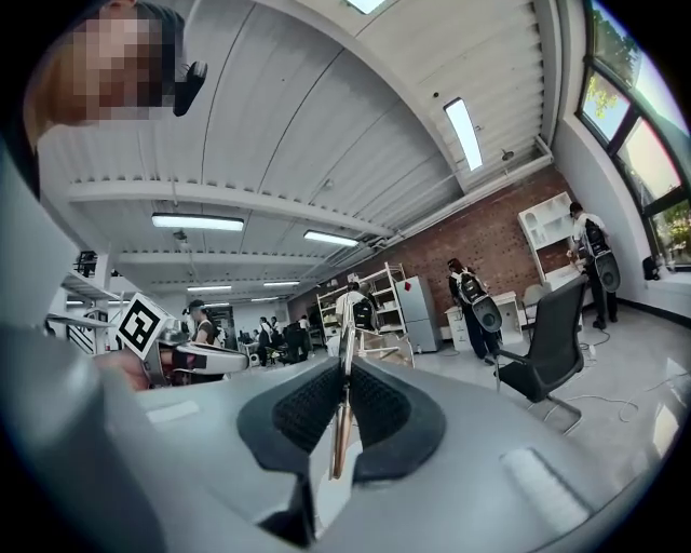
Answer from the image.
Which is closer to the camera if you compare point (490, 250) and point (347, 253)? Reply in plain English.
Point (490, 250) sits closer.
which one closer to camera, point (269, 283) or point (353, 130)? Reply in plain English.
Pretty sure it's point (353, 130).
How far is point (238, 157) from me, looking through this camera? Answer in m. Reply in plain English.
Around 1.29 meters.
depth from camera for point (488, 235)
Answer in m. Reply in plain English.
The camera is 2.40 meters from point (488, 235).
Point (488, 235) is how far from point (238, 157)? Answer in m. Reply in plain English.
roughly 3.98 meters
What's the as-the-crow-flies distance from point (490, 250) to point (269, 283)? Answer in m. Reply in plain English.
~5.61 meters
From where this photo was taken, how far away is point (293, 277)? Answer in m. Reply in plain English.
Approximately 5.19 meters.
